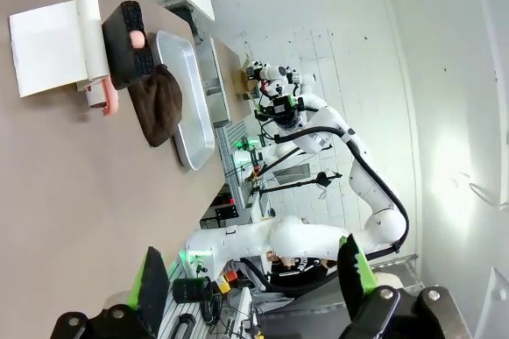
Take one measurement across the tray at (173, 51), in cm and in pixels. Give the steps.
Real span: about 36.8 cm
Edges: (168, 34), (202, 165)
Span in pixels = sqrt((202 - 168)^2 + (165 - 34)^2) = 135 px
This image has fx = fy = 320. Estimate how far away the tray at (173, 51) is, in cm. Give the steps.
Depth = focal length * real span / span in pixels = 320 * 36.8 / 135 = 87.2 cm
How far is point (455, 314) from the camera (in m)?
0.074
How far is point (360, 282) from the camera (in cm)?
10.3
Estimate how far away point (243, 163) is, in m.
2.260
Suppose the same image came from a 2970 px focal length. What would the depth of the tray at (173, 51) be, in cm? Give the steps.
Depth = focal length * real span / span in pixels = 2970 * 36.8 / 135 = 809.6 cm
